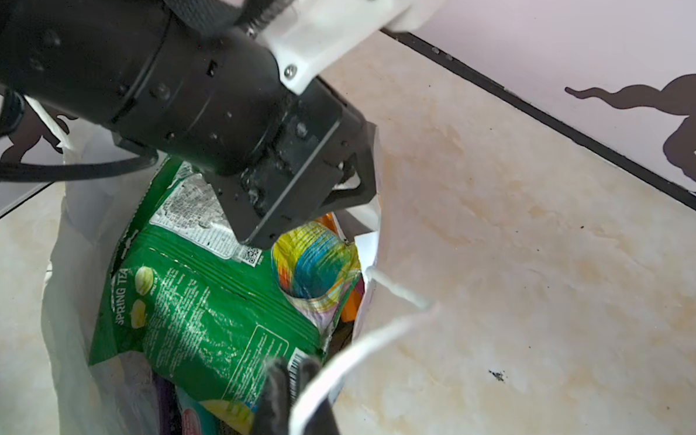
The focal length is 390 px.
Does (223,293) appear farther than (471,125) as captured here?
No

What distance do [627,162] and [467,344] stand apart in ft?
1.049

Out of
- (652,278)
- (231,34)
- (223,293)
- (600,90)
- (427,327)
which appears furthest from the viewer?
(600,90)

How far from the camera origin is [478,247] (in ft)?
1.552

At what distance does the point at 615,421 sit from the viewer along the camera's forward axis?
404 mm

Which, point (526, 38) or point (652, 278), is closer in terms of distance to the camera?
point (652, 278)

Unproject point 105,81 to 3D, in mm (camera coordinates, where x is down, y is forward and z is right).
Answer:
(-39, 107, -74)

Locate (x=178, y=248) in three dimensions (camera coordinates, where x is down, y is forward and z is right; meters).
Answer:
(0.017, 0.226, -0.102)

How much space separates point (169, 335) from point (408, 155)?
15.30 inches

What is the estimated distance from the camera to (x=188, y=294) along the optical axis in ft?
0.707

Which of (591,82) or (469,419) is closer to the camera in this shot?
(469,419)

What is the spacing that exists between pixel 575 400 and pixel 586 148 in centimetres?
28.3

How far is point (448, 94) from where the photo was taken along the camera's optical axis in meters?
0.579

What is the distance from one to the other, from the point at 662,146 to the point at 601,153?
58 millimetres

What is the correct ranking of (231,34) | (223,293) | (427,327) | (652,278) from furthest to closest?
(652,278) > (427,327) > (223,293) > (231,34)

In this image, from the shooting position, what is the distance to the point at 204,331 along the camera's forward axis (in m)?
0.205

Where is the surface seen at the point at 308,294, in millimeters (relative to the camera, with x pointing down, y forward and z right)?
(40, 234, -25)

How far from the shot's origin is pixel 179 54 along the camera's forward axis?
118mm

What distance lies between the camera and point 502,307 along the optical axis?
44.4 cm

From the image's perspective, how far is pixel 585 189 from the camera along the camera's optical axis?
50.9 cm

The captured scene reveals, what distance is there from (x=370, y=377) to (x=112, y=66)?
14.41 inches

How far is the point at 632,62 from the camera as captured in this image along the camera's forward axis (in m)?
0.484

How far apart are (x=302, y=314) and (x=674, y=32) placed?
0.483m
